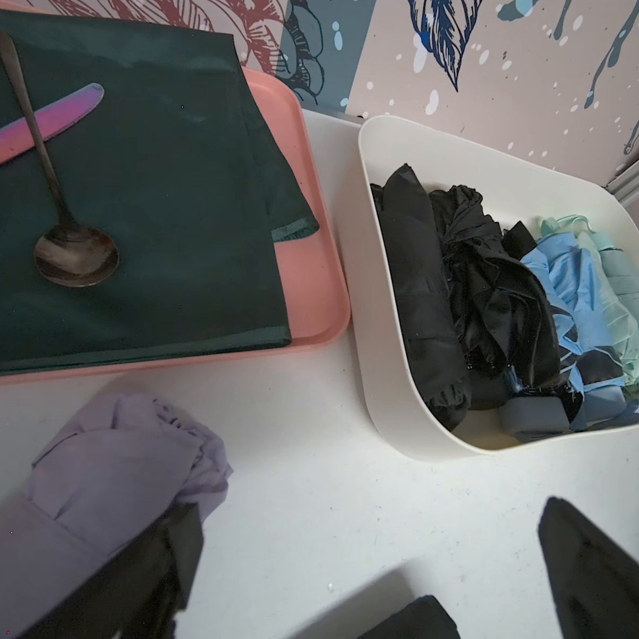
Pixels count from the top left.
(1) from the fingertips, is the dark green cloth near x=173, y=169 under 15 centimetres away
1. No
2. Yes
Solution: 1
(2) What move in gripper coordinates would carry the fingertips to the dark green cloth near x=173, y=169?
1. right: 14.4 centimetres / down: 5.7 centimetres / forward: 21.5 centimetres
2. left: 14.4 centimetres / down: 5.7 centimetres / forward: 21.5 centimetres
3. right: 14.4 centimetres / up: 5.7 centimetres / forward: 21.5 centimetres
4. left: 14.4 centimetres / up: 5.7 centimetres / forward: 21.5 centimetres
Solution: 4
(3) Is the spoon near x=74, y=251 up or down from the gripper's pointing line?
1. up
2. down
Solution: 1
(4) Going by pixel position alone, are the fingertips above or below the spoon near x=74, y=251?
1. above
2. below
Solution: 2
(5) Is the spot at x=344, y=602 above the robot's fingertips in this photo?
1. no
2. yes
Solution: 1
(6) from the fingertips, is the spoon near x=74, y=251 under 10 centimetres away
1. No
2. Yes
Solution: 1
